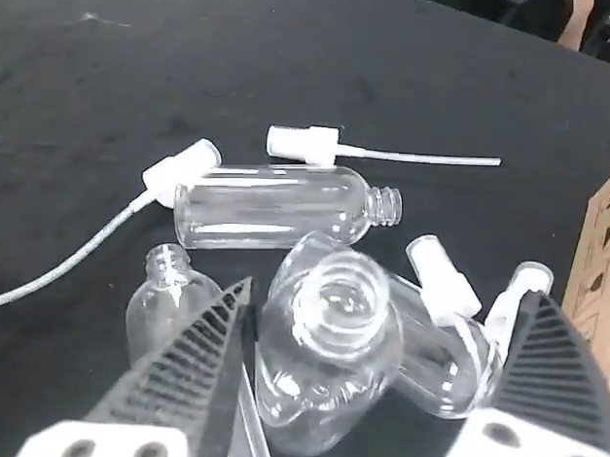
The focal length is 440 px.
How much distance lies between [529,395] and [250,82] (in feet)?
0.853

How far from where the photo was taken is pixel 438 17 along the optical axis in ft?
1.187

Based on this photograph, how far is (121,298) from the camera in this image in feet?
0.678

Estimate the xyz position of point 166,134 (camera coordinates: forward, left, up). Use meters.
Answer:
(0.265, 0.083, 0.057)

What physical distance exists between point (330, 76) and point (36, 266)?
216 millimetres

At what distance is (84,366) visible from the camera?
19.0 centimetres

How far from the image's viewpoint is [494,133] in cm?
29.2

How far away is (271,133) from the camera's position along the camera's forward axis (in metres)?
0.266

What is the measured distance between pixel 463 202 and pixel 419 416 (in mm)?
124

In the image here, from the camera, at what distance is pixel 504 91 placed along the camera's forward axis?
1.037ft

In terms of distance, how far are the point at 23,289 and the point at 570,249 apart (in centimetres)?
27.8

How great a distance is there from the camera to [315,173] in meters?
0.220

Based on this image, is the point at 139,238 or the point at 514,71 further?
the point at 514,71

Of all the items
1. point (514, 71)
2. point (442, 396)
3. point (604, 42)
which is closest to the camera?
point (442, 396)

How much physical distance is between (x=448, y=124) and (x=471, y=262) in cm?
10.3

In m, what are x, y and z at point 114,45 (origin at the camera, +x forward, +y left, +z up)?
(0.309, 0.134, 0.129)

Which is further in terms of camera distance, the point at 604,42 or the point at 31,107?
the point at 604,42

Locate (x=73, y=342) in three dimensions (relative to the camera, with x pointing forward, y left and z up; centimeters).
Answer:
(19.5, 10.2, -5.0)

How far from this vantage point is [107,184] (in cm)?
24.3

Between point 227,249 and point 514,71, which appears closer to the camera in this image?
point 227,249

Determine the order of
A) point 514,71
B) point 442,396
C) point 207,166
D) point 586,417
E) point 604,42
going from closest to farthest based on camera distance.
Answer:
1. point 586,417
2. point 442,396
3. point 207,166
4. point 514,71
5. point 604,42

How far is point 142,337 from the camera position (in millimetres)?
177

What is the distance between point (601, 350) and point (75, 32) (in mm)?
365
